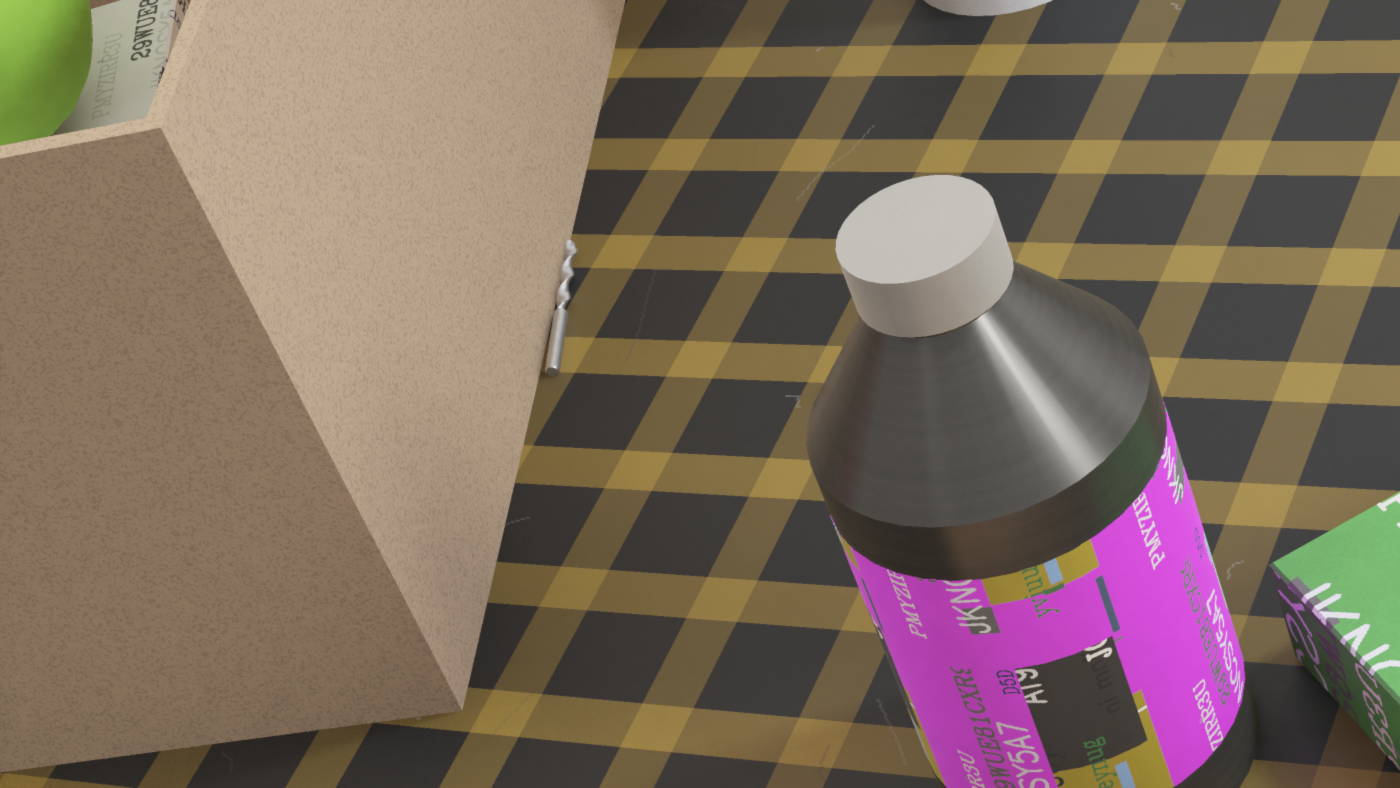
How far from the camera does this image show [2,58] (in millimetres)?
832

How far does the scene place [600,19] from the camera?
3.170 ft

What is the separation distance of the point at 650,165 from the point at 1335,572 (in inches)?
11.19

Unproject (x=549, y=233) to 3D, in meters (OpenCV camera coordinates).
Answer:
(-0.038, -0.041, 0.898)

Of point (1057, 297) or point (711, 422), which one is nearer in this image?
point (1057, 297)

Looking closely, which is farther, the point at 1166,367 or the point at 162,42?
the point at 162,42

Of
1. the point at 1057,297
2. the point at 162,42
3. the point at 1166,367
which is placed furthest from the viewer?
the point at 162,42

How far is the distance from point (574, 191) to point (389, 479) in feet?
0.561

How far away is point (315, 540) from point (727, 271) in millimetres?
164

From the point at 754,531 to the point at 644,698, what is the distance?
0.053m

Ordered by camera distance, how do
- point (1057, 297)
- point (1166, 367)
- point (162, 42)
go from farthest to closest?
1. point (162, 42)
2. point (1166, 367)
3. point (1057, 297)

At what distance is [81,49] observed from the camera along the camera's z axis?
853mm

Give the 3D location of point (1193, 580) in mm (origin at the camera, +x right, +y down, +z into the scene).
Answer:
(95, 36, 673)

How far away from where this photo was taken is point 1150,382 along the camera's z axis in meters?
0.652

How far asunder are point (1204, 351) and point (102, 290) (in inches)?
9.95

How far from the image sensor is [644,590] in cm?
80.3

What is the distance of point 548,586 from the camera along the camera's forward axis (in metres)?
0.814

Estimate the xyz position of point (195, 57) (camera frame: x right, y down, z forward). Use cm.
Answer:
(-10.2, -6.8, 70.8)

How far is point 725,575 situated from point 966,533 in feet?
0.541

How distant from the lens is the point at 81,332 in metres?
0.727

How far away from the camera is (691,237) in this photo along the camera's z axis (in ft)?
2.945

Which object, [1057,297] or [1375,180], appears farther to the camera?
[1375,180]

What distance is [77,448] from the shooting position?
750 mm
